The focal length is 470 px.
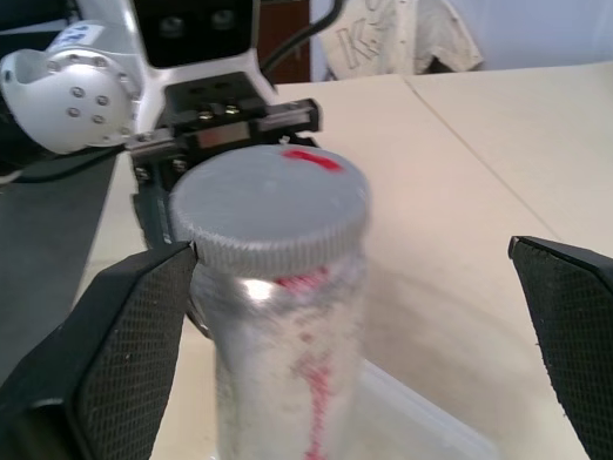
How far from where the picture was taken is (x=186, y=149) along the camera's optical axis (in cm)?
16.6

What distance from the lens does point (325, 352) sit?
0.383 feet

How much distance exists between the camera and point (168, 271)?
0.084 metres

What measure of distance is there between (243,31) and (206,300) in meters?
0.105

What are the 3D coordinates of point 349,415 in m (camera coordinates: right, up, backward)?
(0.013, -0.057, -0.142)

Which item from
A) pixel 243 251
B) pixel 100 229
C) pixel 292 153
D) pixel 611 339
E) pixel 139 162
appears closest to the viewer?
pixel 611 339

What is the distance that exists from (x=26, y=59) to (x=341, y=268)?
0.723ft

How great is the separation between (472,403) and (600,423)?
0.725ft

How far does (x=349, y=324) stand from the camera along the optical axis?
0.387 feet

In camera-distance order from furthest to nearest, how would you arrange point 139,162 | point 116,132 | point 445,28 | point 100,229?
point 445,28
point 100,229
point 116,132
point 139,162

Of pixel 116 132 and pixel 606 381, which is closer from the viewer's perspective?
pixel 606 381

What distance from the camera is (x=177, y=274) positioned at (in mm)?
88

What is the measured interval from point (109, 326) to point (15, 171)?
0.889ft

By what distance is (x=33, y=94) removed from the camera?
235 millimetres

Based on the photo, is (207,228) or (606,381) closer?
(606,381)

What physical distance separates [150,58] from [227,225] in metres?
0.096

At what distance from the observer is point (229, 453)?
13.9 centimetres

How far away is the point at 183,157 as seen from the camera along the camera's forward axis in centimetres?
16.8

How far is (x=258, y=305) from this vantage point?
0.345ft

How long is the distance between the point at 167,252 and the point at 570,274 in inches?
2.85

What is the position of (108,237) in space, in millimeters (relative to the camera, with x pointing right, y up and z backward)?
(-169, -6, -401)

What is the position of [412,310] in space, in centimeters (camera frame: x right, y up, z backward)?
(7.7, -5.8, -33.4)

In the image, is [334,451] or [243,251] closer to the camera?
[243,251]
